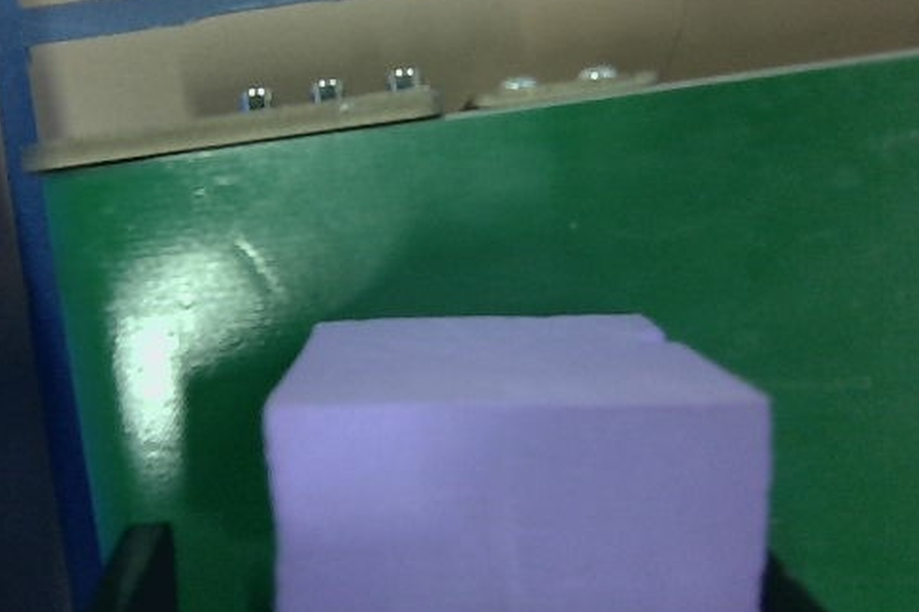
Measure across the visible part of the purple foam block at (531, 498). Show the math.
Physical size ≈ 6.9 cm
Endpoints: (270, 498), (768, 498)
Size in pixels = 768 - 270 = 498 px
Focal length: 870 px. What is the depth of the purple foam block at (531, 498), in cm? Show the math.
Distance from the camera = focal length · physical size / size in pixels = 870 · 6.9 / 498 = 12.1 cm
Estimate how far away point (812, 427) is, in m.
0.167
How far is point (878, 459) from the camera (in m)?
0.166
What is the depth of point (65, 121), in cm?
24.2
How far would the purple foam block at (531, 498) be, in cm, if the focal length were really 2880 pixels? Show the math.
Distance from the camera = focal length · physical size / size in pixels = 2880 · 6.9 / 498 = 39.9 cm
